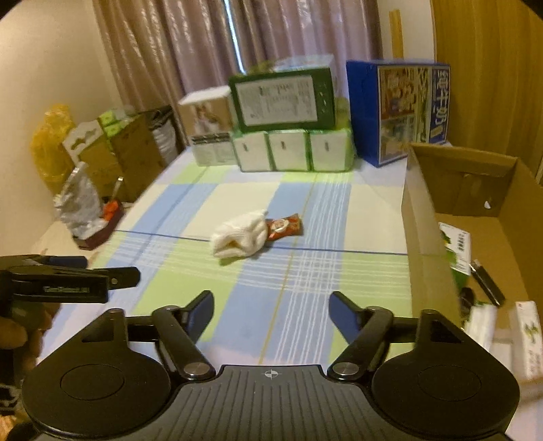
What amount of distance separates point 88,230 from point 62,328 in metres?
0.786

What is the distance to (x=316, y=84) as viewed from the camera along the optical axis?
398 mm

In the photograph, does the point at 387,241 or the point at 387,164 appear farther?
the point at 387,164

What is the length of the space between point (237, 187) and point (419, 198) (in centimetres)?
37.5

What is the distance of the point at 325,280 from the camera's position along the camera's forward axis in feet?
1.098

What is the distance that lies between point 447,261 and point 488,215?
1.032 feet

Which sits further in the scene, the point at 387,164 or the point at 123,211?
the point at 123,211

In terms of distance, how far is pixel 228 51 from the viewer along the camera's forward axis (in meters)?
1.175

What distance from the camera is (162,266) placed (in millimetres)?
406

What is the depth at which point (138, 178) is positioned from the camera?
1.205 meters

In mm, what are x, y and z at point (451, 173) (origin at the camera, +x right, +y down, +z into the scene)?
(281, -96, 315)

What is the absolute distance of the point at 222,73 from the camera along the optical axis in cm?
129.7

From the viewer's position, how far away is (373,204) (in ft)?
1.395

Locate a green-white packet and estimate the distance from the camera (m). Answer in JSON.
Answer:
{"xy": [456, 247], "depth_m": 0.266}

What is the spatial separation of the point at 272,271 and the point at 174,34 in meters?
1.613

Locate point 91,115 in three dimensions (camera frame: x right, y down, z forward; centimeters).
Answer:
(-134.2, -89.1, 138.2)

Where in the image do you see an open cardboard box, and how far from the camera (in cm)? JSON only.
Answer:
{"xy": [428, 217], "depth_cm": 22.6}

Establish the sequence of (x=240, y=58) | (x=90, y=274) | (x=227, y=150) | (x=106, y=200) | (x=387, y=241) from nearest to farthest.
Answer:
(x=90, y=274) → (x=387, y=241) → (x=227, y=150) → (x=106, y=200) → (x=240, y=58)

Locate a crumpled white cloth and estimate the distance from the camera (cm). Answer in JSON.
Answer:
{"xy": [239, 234], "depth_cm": 36.8}

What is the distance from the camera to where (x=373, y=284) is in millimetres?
314

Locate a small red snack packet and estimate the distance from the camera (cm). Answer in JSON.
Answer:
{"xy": [284, 225], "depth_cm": 39.9}
